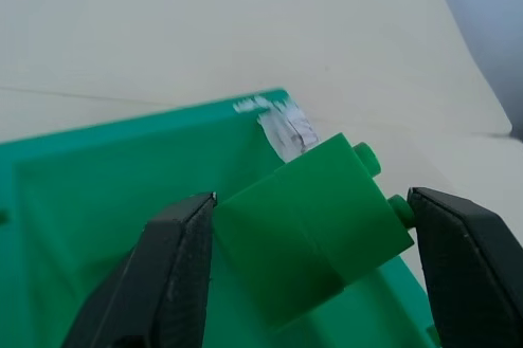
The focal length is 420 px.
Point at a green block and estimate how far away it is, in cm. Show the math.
Position in the image: (310, 225)
Endpoints: (241, 271), (378, 188)
Size in the image = √((378 - 241)² + (271 - 188)²) = 160 px
True size ≈ 3.8 cm
Depth = focal length × true size / size in the image = 420 × 3.8 / 160 = 10.0 cm
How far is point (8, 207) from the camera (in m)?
0.138
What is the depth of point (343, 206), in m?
0.099
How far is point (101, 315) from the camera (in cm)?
6.0
